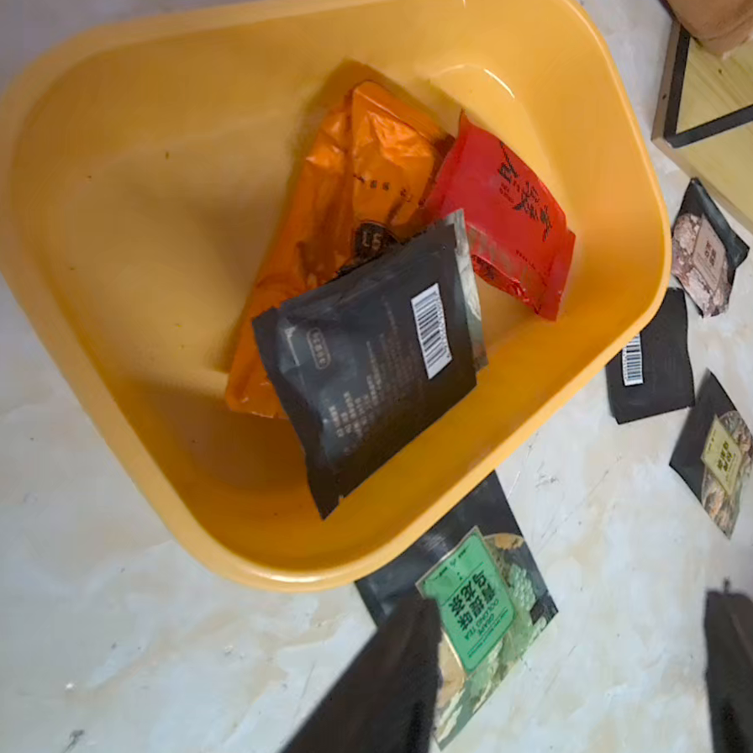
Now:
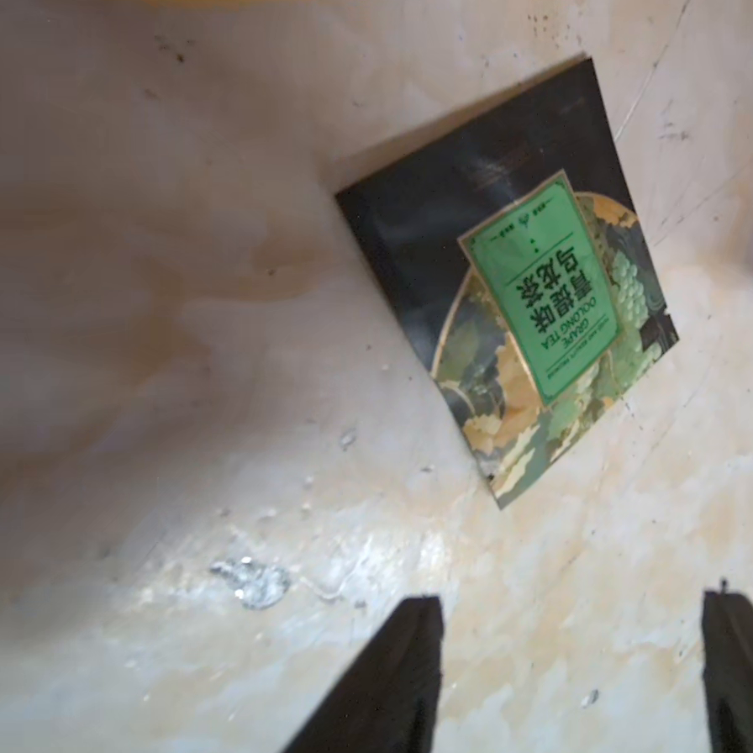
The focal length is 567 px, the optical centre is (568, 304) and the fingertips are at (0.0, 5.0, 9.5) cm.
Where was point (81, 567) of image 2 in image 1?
out of view
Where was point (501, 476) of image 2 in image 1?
[441, 728]
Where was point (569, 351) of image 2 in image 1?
[482, 637]
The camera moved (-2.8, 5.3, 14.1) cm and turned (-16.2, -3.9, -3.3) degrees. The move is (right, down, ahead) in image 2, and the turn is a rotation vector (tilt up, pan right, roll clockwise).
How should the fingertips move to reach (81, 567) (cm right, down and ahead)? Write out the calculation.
Match in image 1: out of view, so can't triangulate
Depth by eye ≈ 10.3 cm
Right of the camera ≈ -8.9 cm
Down from the camera ≈ 4.5 cm
Offset = (right, down, depth) − fingertips = (-8.9, 4.5, 10.3) − (0.0, 5.0, 9.5) = (-8.9, -0.5, 0.8) cm
If I closed now, would that point be between the fingertips? no
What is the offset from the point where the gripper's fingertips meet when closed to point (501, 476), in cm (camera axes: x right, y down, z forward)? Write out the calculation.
Match in image 1: (441, 728)
Lens distortion: small, but non-square pixels can throw off triangulation
Depth by eye ≈ 15.7 cm
Right of the camera ≈ -1.9 cm
Down from the camera ≈ 4.5 cm
Offset = (right, down, depth) − fingertips = (-1.9, 4.5, 15.7) − (0.0, 5.0, 9.5) = (-1.9, -0.5, 6.2) cm
If I closed now, would that point be between the fingertips? no
